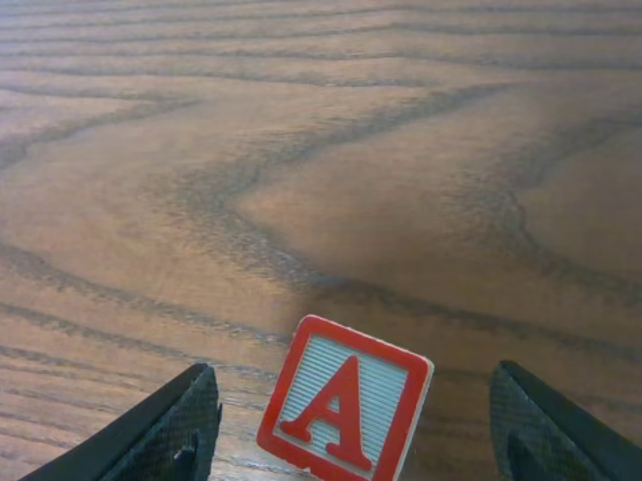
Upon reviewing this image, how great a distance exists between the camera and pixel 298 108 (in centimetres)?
14.9

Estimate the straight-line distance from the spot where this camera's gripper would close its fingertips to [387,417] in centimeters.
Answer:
1.6

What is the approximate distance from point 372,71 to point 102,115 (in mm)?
106

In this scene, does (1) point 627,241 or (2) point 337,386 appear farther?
(1) point 627,241

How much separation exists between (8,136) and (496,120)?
18.9 cm

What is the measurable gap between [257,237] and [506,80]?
0.304 feet

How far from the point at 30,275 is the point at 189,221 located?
6.3 cm

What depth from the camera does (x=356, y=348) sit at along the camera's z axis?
86mm

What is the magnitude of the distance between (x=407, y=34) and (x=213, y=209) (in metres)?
0.089

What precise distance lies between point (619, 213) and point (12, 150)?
218 mm

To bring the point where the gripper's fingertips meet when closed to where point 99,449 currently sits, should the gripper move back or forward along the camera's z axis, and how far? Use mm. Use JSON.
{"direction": "back", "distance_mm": 29}

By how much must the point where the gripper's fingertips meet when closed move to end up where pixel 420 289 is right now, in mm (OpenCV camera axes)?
(22, -21, 27)

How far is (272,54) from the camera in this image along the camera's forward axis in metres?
0.159

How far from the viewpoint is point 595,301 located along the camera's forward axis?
108 millimetres

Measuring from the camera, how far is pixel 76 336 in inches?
5.79

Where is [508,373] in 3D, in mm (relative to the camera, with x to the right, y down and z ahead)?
(37, 26, 83)

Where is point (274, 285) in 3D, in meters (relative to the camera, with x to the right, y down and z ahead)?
(-0.014, 0.014, 0.133)

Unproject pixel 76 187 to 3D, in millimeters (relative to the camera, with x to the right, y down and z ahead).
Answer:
(-90, -20, 166)

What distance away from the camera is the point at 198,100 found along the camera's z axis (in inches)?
6.39

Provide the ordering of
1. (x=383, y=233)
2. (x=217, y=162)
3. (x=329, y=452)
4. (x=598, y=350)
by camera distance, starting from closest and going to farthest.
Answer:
(x=329, y=452) → (x=598, y=350) → (x=383, y=233) → (x=217, y=162)

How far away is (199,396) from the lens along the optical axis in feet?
0.296

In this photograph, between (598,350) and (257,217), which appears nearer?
(598,350)

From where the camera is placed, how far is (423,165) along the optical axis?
132 mm

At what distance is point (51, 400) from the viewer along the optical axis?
143 millimetres

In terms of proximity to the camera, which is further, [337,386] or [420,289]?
[420,289]

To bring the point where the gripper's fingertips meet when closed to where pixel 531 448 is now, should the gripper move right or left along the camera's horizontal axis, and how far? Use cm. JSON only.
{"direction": "right", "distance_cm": 2.6}

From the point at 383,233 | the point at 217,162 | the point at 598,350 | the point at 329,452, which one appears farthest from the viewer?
the point at 217,162
